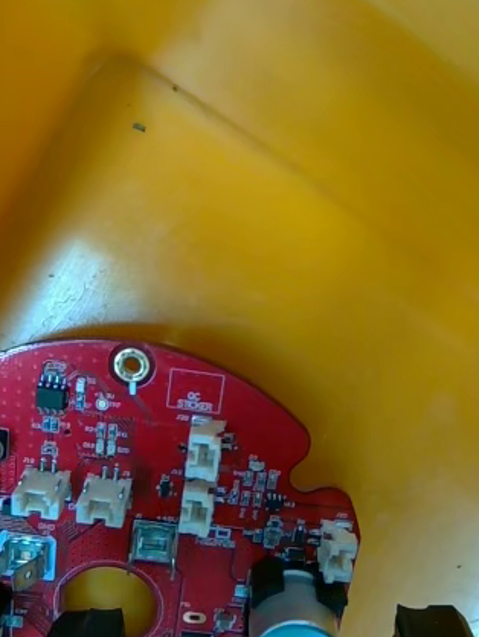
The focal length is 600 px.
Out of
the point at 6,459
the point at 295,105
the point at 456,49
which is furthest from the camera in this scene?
the point at 6,459

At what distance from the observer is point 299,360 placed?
117 millimetres

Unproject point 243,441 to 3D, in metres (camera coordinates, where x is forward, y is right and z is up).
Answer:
(0.106, 0.001, -0.022)

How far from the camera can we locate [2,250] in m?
0.114

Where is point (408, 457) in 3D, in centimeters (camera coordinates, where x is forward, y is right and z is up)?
(12.0, 3.4, -2.8)

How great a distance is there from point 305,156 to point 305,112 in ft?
0.055

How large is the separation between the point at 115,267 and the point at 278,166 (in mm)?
36

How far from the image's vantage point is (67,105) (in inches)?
4.35

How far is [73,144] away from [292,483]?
0.254ft

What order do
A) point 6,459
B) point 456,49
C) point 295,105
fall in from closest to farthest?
1. point 456,49
2. point 295,105
3. point 6,459

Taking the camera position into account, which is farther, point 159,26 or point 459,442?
point 459,442

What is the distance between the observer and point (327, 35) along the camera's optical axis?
6.3cm

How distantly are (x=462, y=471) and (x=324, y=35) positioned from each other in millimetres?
91

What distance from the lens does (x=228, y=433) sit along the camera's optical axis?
0.106m

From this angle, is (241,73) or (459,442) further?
(459,442)

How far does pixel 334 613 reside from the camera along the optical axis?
0.103 meters

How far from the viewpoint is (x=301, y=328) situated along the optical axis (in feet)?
0.383

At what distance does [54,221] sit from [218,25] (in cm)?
5.3

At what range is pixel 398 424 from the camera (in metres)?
0.119

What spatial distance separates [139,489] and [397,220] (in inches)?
2.62

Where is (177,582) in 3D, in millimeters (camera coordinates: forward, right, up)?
(113, -12, -51)

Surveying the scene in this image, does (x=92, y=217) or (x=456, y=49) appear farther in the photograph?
(x=92, y=217)

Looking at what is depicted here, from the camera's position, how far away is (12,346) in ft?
0.383
